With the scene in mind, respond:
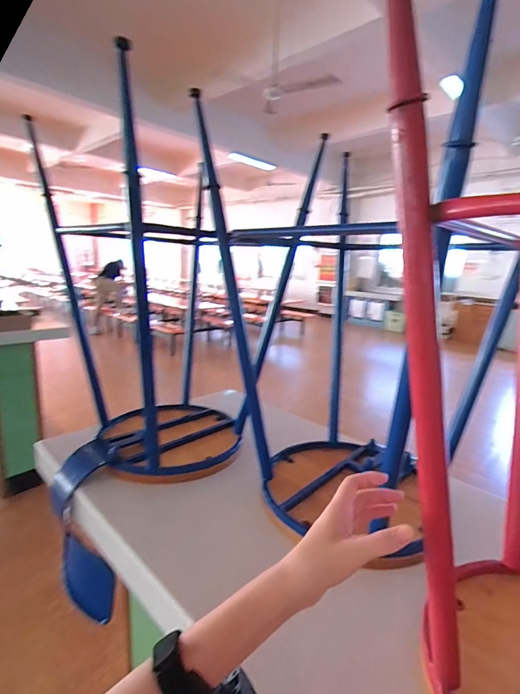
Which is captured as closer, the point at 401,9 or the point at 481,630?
the point at 401,9

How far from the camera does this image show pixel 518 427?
1.690 ft

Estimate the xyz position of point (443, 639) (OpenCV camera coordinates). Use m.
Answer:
(0.174, 0.276, 0.353)

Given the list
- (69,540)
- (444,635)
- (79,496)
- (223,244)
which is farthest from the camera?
(69,540)

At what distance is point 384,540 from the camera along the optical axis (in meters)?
0.300

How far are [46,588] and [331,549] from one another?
5.661ft

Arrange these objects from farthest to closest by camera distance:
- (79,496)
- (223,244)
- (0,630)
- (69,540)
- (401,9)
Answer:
(0,630) > (69,540) > (79,496) > (223,244) > (401,9)

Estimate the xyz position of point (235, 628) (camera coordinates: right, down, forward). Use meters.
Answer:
(-0.019, 0.219, 0.291)

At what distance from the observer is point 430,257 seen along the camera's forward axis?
0.939 ft

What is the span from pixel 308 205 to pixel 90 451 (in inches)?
26.18

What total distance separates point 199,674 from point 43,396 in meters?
2.472

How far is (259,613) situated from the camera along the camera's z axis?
0.293 m

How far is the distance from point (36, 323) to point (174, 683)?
1849mm

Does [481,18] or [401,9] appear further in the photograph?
[481,18]

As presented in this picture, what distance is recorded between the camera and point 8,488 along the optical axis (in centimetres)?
197.3

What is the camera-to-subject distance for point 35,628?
137.3 centimetres

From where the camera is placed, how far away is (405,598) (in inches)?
18.21

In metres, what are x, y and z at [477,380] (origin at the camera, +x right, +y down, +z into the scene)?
(0.378, 0.058, 0.646)

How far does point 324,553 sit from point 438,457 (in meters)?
0.126

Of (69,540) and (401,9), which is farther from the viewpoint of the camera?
(69,540)

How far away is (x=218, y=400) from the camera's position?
1125 mm

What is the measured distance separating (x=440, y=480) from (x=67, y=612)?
166.8cm

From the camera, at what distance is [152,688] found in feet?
0.891
